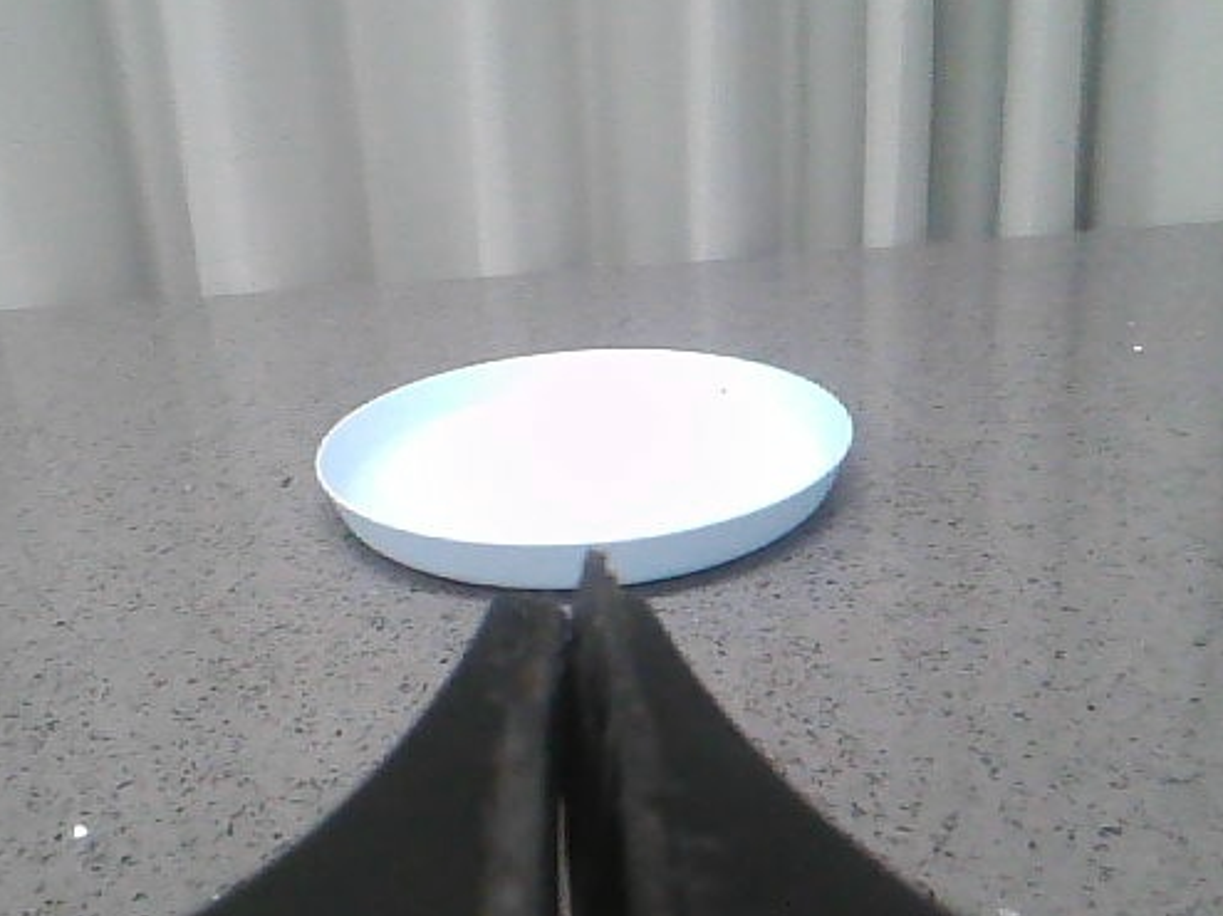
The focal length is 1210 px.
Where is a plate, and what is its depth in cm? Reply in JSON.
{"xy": [590, 464], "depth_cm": 44.7}
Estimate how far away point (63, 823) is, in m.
0.270
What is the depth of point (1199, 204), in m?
0.764
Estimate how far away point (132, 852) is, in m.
0.259
